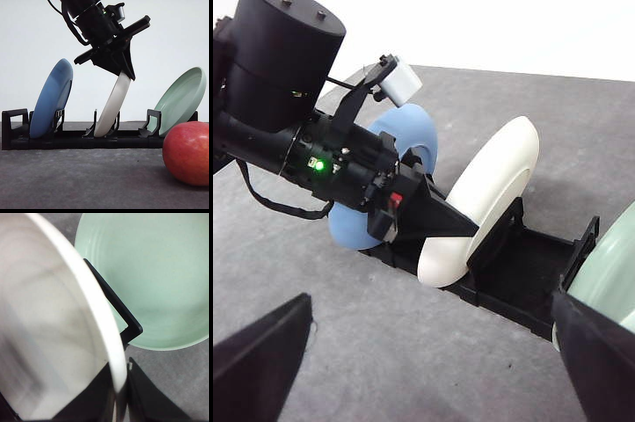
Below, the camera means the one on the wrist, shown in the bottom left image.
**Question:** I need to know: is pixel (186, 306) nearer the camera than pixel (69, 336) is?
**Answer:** no

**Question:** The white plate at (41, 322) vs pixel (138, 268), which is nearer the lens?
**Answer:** the white plate at (41, 322)

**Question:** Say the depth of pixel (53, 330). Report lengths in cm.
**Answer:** 16.7 centimetres

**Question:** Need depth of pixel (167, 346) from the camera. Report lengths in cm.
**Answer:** 23.4 centimetres

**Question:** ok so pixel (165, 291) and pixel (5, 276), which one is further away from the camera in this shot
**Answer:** pixel (165, 291)

